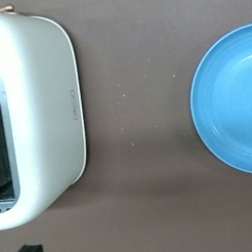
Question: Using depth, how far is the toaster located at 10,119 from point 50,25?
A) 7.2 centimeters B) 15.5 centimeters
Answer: B) 15.5 centimeters

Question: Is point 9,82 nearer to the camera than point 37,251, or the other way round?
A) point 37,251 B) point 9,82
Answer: A) point 37,251

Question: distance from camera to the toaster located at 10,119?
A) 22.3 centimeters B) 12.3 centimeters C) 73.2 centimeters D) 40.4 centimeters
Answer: D) 40.4 centimeters

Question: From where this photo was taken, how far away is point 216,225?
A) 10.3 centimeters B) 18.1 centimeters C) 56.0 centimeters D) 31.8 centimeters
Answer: C) 56.0 centimeters

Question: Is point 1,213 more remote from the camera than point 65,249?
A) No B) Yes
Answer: A) No

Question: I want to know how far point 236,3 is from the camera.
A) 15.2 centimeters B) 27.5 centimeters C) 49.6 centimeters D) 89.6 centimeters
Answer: C) 49.6 centimeters

